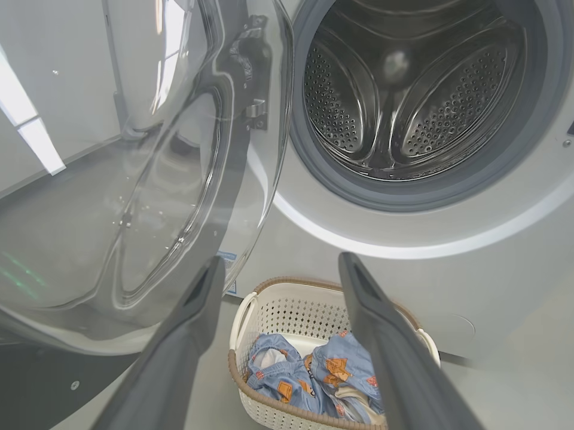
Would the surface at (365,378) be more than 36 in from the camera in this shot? No.
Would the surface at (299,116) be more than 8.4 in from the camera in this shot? Yes.
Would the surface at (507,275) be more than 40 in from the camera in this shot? No.
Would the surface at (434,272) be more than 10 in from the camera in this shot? Yes.
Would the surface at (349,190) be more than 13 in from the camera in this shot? Yes.
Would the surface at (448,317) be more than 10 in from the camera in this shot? Yes.
